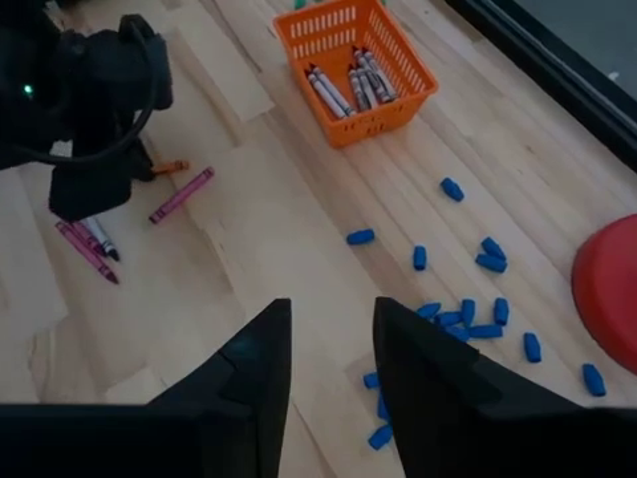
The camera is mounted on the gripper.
For this image, determine the depth of point (300, 349). I need it in centimeters. Answer in JSON. Answer: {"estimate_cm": 36.1}
Tell me the distance between point (404, 345) and point (584, 400). I need it in centimeters. Answer in JSON. Answer: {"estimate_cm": 34.2}
Point (226, 129) and point (584, 400): which is further from the camera? Answer in JSON. Answer: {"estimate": "point (226, 129)"}
